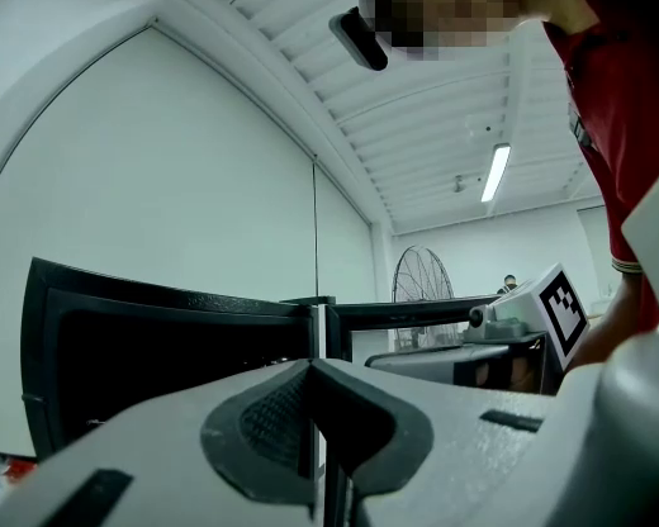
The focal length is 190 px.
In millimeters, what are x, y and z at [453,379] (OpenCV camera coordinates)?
(85, 77, 107)

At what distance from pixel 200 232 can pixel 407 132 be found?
239.9cm

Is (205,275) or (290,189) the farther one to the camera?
(290,189)

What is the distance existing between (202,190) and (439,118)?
247.0 centimetres

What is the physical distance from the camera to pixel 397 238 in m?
3.82

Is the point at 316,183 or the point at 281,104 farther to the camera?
the point at 316,183

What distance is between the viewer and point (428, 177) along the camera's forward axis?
2.61 m

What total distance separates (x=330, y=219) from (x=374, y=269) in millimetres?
1433

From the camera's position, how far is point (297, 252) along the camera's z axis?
1365mm

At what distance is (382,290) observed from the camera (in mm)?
2978

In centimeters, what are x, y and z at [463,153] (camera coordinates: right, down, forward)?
(181.6, -145.2, 213.7)

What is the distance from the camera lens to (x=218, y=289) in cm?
78.4

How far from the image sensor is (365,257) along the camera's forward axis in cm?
282.6

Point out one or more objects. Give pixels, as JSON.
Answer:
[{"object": "standing fan", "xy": [422, 276]}]

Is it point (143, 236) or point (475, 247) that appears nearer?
point (143, 236)

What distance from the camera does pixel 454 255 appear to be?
10.546 ft

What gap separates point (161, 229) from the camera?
594 mm

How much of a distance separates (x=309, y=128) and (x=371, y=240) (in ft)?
6.71
